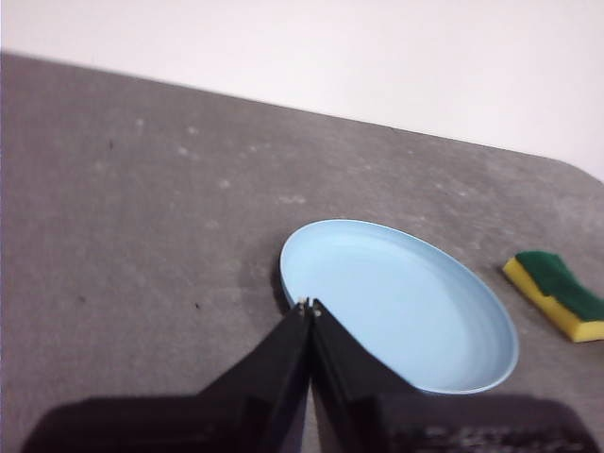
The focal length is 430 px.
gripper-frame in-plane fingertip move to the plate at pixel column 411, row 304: Right 3.6 inches, down 4.9 inches.
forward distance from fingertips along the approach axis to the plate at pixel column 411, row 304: 8.5 inches.
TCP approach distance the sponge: 11.4 inches.
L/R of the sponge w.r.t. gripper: Right.
